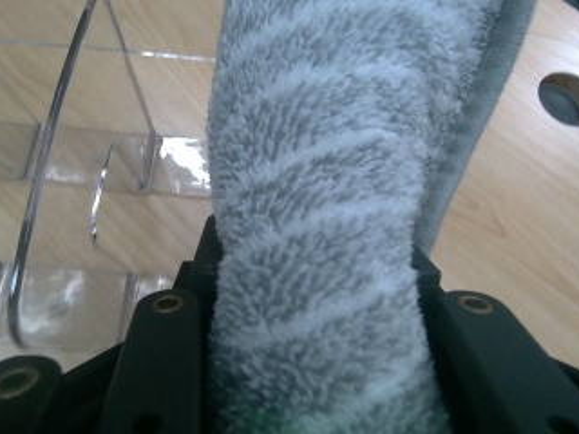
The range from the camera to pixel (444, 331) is 7cm.
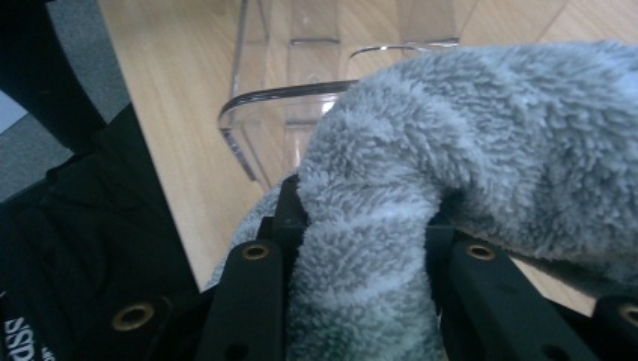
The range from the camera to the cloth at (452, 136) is 7cm.
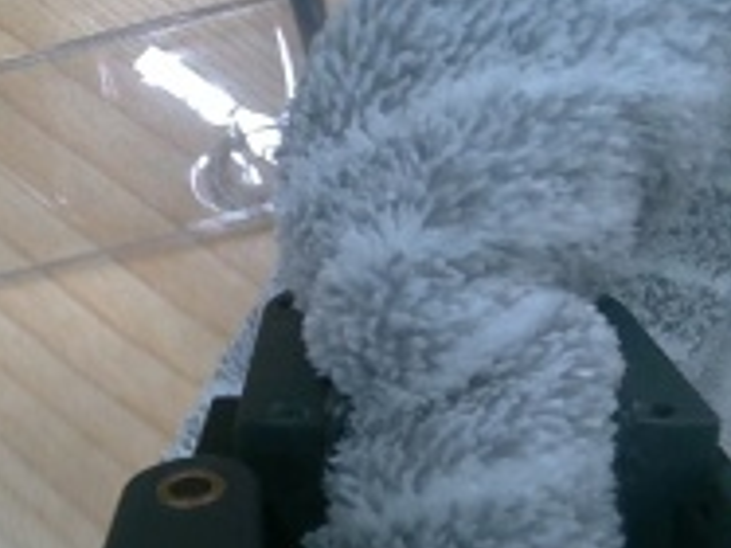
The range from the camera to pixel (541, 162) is 8cm.
